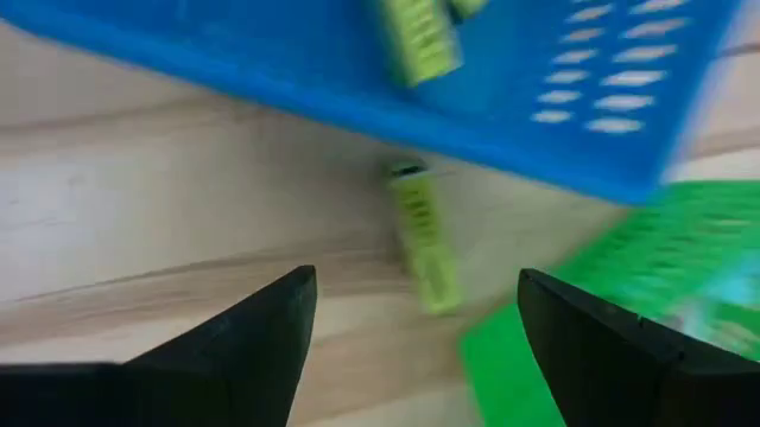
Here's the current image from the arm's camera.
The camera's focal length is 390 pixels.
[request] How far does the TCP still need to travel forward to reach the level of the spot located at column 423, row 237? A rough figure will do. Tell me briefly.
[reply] 47 mm or so.
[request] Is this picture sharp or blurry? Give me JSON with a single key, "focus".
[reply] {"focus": "blurry"}
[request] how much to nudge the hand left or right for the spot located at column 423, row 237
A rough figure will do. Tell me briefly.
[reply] Maybe 6 mm to the right.
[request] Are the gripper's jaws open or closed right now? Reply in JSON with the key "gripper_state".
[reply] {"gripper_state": "open"}
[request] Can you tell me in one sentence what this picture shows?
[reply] Two black gripper fingers reach toward a small yellow-green, battery-like cylinder on a wood-grain surface, with a blue slotted basket above it and a bright green object to the right.
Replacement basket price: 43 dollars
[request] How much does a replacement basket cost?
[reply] 43 dollars
